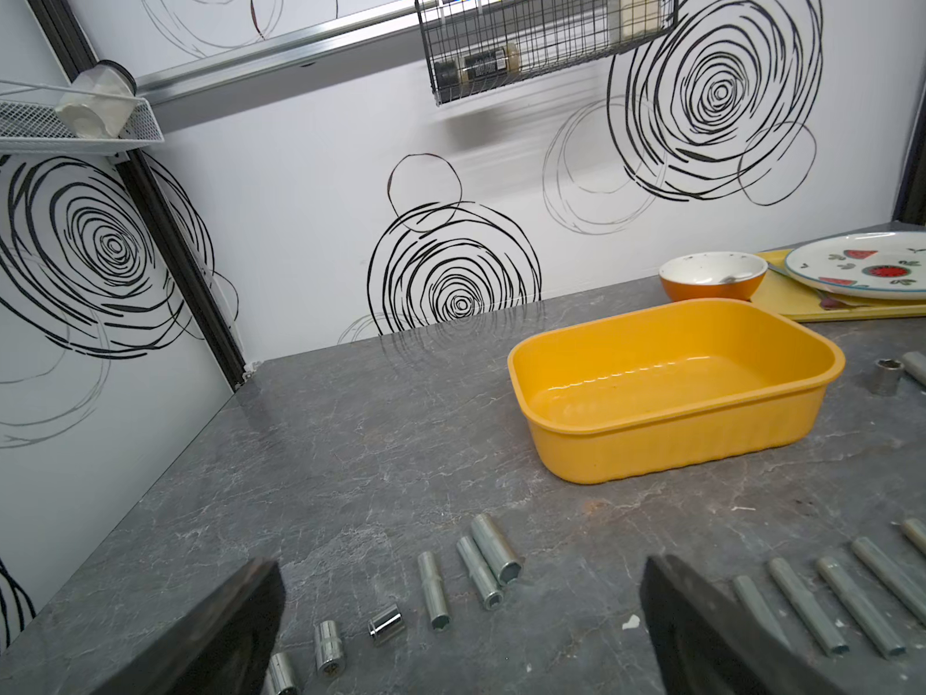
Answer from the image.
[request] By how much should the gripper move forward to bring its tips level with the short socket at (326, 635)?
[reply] approximately 82 mm
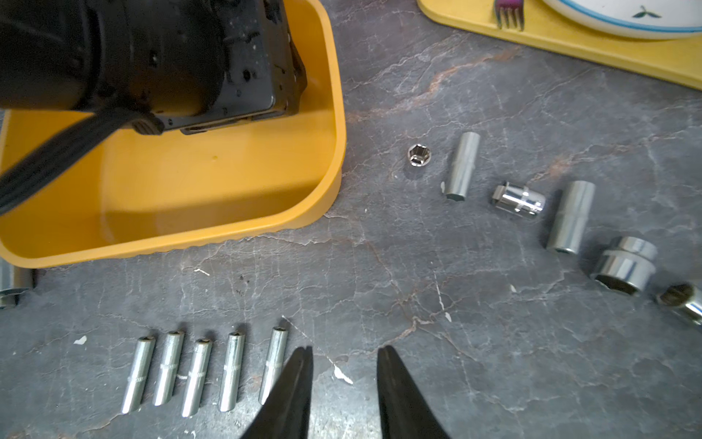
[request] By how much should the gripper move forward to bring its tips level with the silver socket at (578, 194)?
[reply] approximately 94 mm
